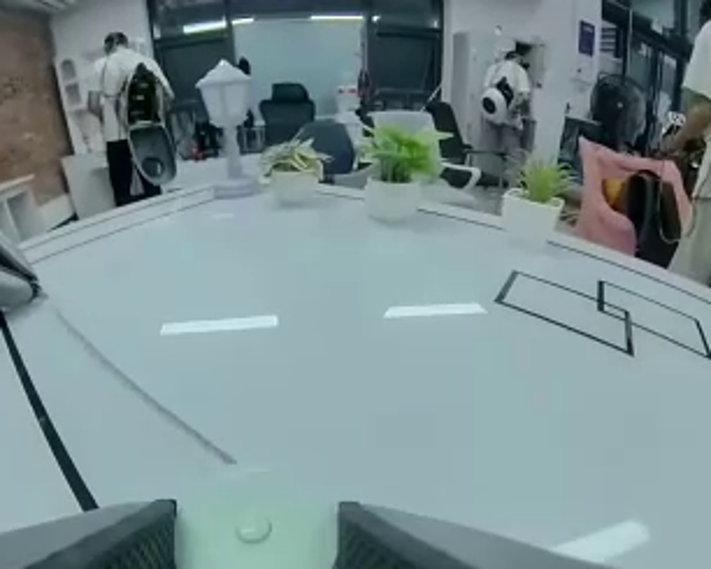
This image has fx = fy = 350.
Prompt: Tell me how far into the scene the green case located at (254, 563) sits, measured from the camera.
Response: 0.08 m

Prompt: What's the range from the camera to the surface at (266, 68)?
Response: 3.83 m

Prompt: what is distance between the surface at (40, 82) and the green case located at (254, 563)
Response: 4.71 m

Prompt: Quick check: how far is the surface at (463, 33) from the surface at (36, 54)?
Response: 4.74 m

